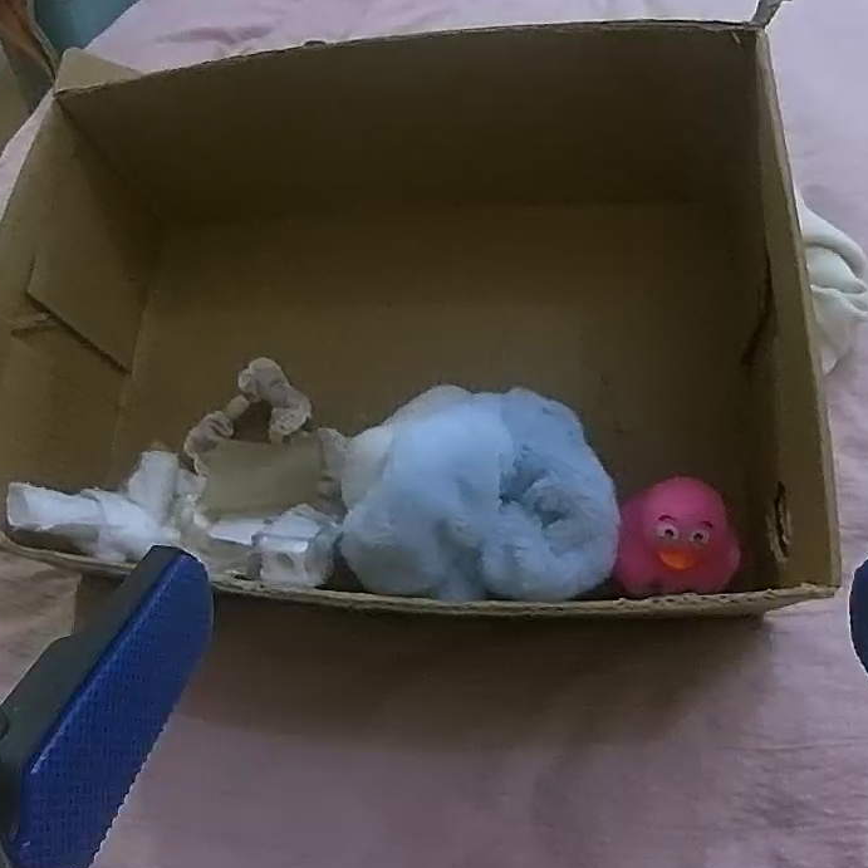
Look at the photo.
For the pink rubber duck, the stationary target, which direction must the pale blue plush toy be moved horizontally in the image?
right

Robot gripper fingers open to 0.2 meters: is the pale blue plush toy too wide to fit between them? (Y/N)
N

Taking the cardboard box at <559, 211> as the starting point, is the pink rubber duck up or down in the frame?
down

